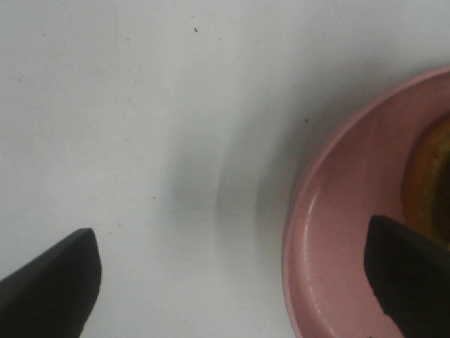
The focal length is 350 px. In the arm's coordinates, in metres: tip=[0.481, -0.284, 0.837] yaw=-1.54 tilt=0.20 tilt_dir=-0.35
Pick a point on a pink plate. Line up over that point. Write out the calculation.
Pink plate: pixel (330, 233)
Going straight down, the gripper lands at: (211, 184)
Gap right in the image ≈ 0.070 m
Gap up in the image ≈ -0.028 m
Image right, in the arm's axes = (cos(yaw), sin(yaw)) = (cos(-1.54), sin(-1.54)) = (0.031, -1.000)
Image up, in the arm's axes = (-sin(yaw), cos(yaw)) = (1.000, 0.031)
Move = gap right · image right + gap up · image up = 0.070 · (0.031, -1.000) + (-0.028) · (1.000, 0.031) = (-0.026, -0.071) m
New position = tip + move = (0.481, -0.284) + (-0.026, -0.071) = (0.455, -0.355) m
Distance to move = √((-0.026)² + (-0.071)²) = 0.076 m
Lined up already (within 0.02 m)? 0.076 ≥ 0.02, so no
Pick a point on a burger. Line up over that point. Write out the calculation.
Burger: pixel (431, 175)
Going straight down, the gripper lands at: (211, 184)
Gap right in the image ≈ 0.117 m
Gap up in the image ≈ 0.009 m
Image right, in the arm's axes = (cos(yaw), sin(yaw)) = (cos(-1.54), sin(-1.54)) = (0.031, -1.000)
Image up, in the arm's axes = (-sin(yaw), cos(yaw)) = (1.000, 0.031)
Move = gap right · image right + gap up · image up = 0.117 · (0.031, -1.000) + 0.009 · (1.000, 0.031) = (0.013, -0.117) m
New position = tip + move = (0.481, -0.284) + (0.013, -0.117) = (0.494, -0.401) m
Distance to move = √(0.013² + (-0.117)²) = 0.118 m
Lined up already (within 0.02 m)? 0.118 ≥ 0.02, so no
